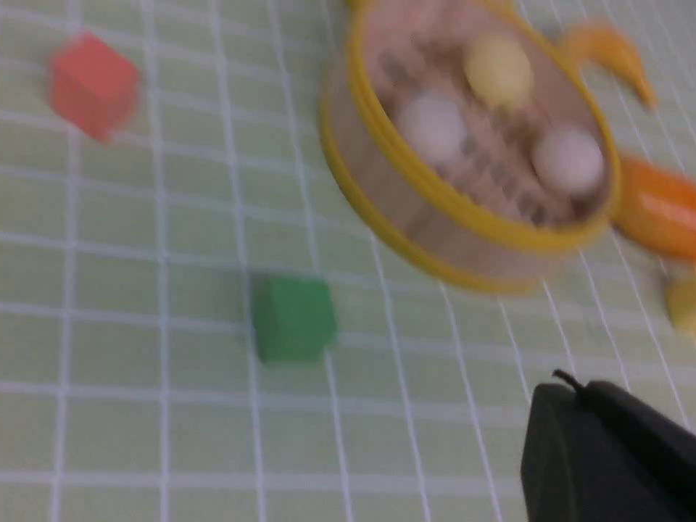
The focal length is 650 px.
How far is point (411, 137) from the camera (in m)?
0.46
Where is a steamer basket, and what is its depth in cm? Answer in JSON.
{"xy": [465, 214], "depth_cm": 40.9}
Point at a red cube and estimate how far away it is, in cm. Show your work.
Pixel: (95, 77)
Endpoints: (53, 58), (129, 114)
Span in pixels = √((129 − 53)² + (114 − 58)²) = 94 px
Actual span ≈ 5.3 cm
Distance = focal length × actual span ÷ span in pixels = 650 × 5.3 ÷ 94 = 36.6 cm
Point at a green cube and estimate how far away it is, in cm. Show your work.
Pixel: (291, 301)
Endpoints: (293, 277), (295, 361)
Span in pixels = √((295 − 293)² + (361 − 277)²) = 84 px
Actual span ≈ 4.8 cm
Distance = focal length × actual span ÷ span in pixels = 650 × 4.8 ÷ 84 = 37.1 cm
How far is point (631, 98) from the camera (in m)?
0.71
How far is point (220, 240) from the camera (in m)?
0.39
